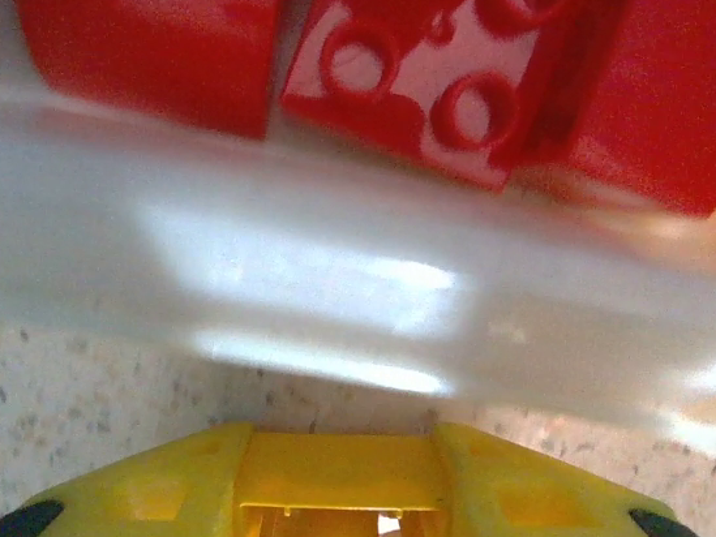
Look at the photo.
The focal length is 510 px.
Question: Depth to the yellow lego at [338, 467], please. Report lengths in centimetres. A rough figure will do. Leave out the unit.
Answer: 8

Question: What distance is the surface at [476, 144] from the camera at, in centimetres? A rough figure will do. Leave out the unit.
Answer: 6

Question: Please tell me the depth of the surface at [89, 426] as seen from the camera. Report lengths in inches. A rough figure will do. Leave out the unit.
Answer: 4

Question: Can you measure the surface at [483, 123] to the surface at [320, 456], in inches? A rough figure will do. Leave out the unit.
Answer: 2

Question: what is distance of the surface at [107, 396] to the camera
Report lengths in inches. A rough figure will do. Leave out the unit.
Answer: 4

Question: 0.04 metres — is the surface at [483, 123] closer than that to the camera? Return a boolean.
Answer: false

